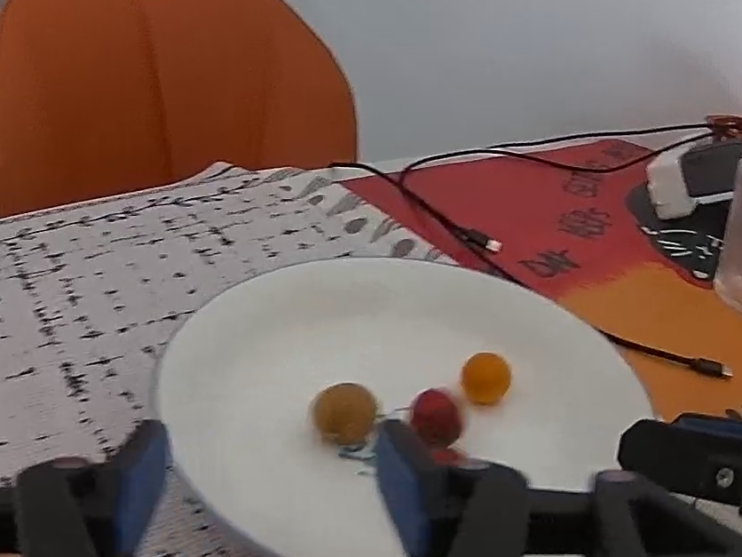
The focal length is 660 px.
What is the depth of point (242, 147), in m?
0.823
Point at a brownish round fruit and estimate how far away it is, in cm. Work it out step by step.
Pixel: (343, 412)
Opposite edges: (311, 414), (376, 414)
Size in pixels = 376 - 311 = 65 px
True size ~ 2.6 cm
Depth = focal length * true size / size in pixels = 660 * 2.6 / 65 = 26.4 cm
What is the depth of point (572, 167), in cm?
62.8
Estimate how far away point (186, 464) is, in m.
0.214
